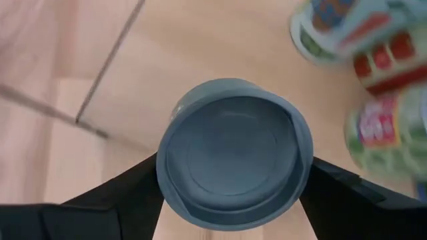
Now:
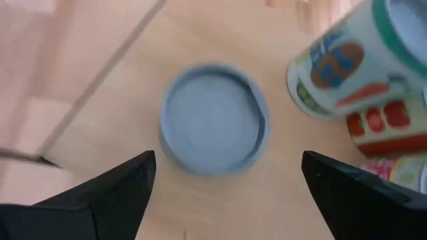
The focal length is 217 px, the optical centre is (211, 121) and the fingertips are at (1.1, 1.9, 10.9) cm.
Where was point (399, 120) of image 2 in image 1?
[404, 52]
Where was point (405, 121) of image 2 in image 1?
[411, 51]
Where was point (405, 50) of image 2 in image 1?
out of view
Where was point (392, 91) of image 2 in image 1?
[394, 20]
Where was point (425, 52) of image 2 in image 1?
out of view
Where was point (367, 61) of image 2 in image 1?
out of view
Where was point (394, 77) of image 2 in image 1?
[393, 4]
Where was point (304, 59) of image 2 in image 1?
[305, 6]
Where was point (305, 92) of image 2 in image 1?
[309, 39]
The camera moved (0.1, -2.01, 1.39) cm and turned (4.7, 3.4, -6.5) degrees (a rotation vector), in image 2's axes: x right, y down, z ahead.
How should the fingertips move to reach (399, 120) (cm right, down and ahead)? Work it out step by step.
Match in image 1: (404, 52)
Lens distortion: small
With the camera's turn undone = (404, 52) rotated by (-4.7, -3.4, 6.5) degrees = (384, 94)
Parallax in y = 94 - 120 = -26 px
Pixels from centre = 94 - 121 = -27 px
Depth = (focal length × move down - pixels from centre × move ahead) / parallax = (217 × (-2.01) - (-27) × 1.39) / (-26) = (-436.17 - (-37.53)) / (-26) = -398.64 / (-26) = 15.3 cm
Right of the camera = (x - centre x) × depth / focal length = (399 - 211) × 15.3 / 217 = 13.3 cm
Down from the camera = (y - centre y) × depth / focal length = (120 - 121) × 15.3 / 217 = -0.1 cm
From the fingertips = (right, down, depth) - fingertips = (13.3, -0.1, 15.3) - (1.1, 1.9, 10.9) = (12.2, -2.0, 4.4) cm
Would the fingertips close on that exact spot? no
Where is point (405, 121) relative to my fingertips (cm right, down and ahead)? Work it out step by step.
Match in image 1: (411, 51)
Lens distortion: small
With the camera's turn undone = (411, 51) rotated by (-4.7, -3.4, 6.5) degrees = (390, 94)
Parallax in y = 94 - 121 = -27 px
Pixels from centre = 94 - 121 = -27 px
Depth = (focal length × move down - pixels from centre × move ahead) / parallax = (217 × (-2.01) - (-27) × 1.39) / (-27) = (-436.17 - (-37.53)) / (-27) = -398.64 / (-27) = 14.8 cm
Right of the camera ≈ 13.4 cm
Down from the camera ≈ 0.0 cm
From the fingertips = (right, down, depth) - fingertips = (13.4, 0.0, 14.8) - (1.1, 1.9, 10.9) = (12.3, -1.9, 3.9) cm
Would the fingertips close on that exact spot? no
